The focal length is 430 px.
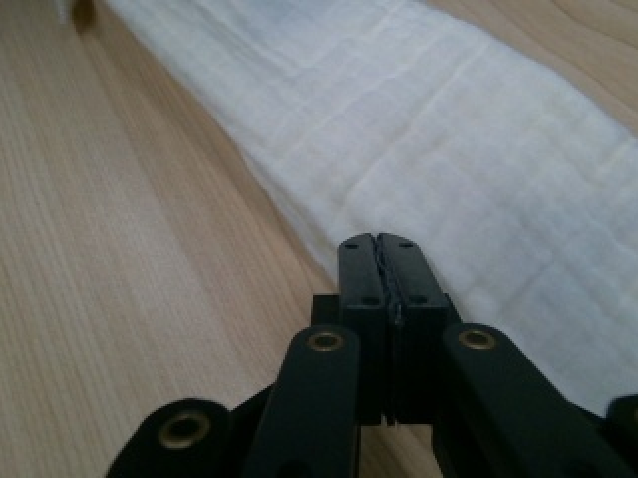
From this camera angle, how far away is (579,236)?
11.3 centimetres

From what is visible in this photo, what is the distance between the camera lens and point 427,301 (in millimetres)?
73

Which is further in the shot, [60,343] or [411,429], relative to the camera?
[60,343]

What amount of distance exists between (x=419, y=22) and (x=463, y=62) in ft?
0.08

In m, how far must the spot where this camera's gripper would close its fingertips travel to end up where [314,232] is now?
0.02

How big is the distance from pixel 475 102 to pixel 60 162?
136mm

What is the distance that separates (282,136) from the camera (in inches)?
5.41

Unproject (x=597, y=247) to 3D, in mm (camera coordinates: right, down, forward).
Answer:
(74, 2, 111)

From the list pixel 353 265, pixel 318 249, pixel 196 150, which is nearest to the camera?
pixel 353 265

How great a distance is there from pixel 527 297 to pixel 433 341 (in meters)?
0.05

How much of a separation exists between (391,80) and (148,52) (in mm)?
90

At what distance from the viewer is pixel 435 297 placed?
0.242 ft

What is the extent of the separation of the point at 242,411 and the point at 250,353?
52 millimetres

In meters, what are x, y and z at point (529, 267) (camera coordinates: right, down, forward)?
(0.056, 0.008, 0.112)

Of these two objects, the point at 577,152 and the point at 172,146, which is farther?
the point at 172,146

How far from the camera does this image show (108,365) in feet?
0.39

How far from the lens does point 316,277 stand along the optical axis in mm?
117

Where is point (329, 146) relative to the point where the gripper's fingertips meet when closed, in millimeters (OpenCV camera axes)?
(-10, -35, 21)

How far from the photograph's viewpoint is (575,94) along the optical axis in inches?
5.08

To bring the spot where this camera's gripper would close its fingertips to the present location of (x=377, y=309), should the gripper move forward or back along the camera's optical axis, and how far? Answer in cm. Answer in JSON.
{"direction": "back", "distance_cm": 3.8}

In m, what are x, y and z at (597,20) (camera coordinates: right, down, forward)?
(0.092, -0.072, 0.138)

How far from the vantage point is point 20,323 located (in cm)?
12.6

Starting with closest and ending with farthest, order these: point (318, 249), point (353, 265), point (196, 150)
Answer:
point (353, 265)
point (318, 249)
point (196, 150)

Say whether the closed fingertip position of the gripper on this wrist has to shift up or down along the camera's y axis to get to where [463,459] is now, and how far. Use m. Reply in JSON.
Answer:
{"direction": "down", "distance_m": 0.027}

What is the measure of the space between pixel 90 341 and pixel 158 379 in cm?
2.3

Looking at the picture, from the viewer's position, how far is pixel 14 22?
17.5 centimetres
